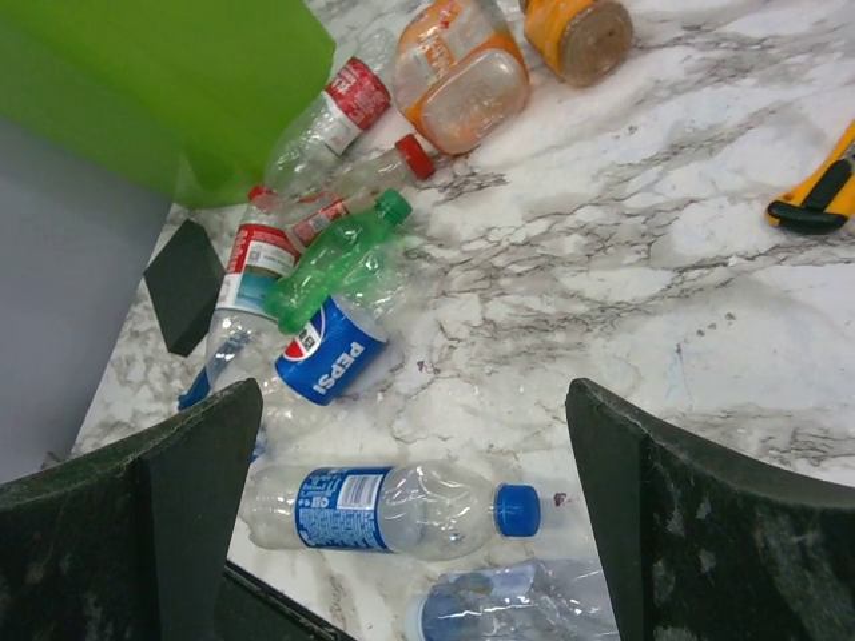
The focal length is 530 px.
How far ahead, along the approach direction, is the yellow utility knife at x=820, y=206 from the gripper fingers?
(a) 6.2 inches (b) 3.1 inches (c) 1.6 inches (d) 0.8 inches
a
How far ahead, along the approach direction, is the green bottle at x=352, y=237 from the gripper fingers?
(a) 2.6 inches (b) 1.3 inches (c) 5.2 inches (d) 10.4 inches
d
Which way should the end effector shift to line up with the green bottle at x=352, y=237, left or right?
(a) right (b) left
b
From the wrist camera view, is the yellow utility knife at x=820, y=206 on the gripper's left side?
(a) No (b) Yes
a
